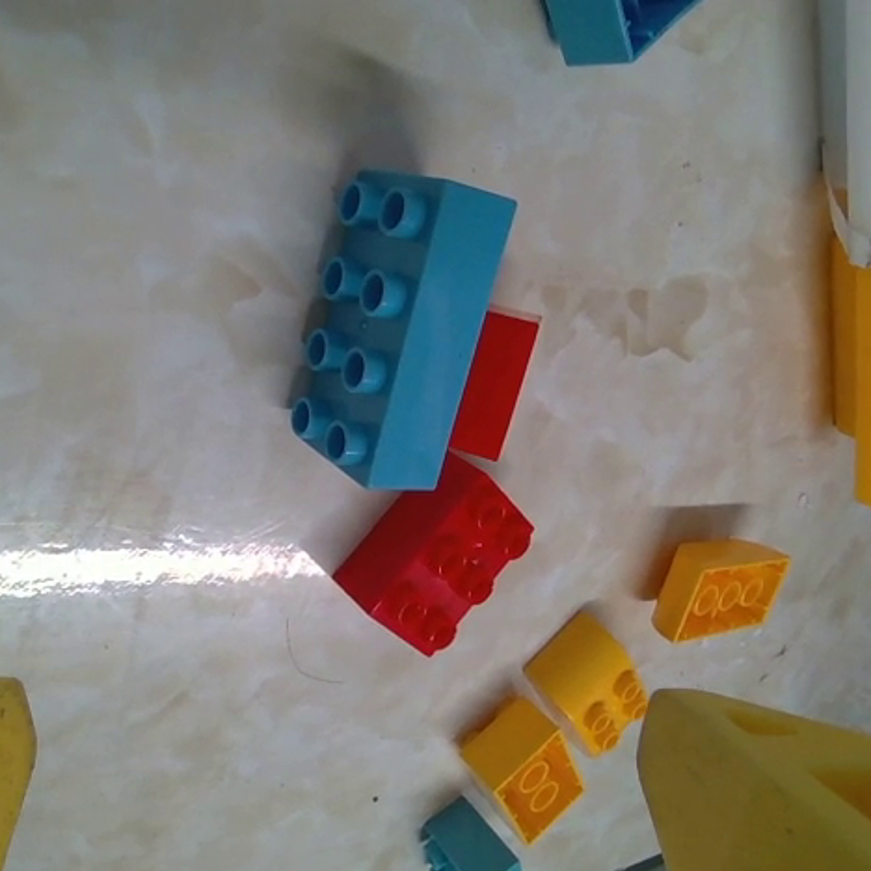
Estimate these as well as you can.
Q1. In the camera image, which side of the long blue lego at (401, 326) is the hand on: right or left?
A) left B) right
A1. A)

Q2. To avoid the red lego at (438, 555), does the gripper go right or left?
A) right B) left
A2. B)

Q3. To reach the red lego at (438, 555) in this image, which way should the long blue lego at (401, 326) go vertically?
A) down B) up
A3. A)

